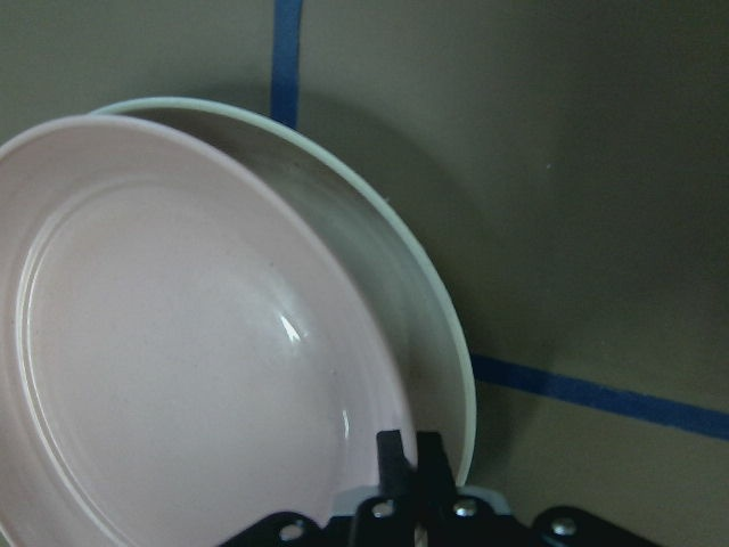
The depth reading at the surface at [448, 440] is 17cm.
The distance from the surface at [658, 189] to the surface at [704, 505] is 11cm.
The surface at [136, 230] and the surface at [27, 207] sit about 4cm from each other.
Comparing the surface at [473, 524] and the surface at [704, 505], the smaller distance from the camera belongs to the surface at [473, 524].
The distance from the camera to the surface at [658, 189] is 16cm.
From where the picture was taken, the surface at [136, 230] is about 17cm away.
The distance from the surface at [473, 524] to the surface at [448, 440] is 7cm.
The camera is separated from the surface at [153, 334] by 18cm.
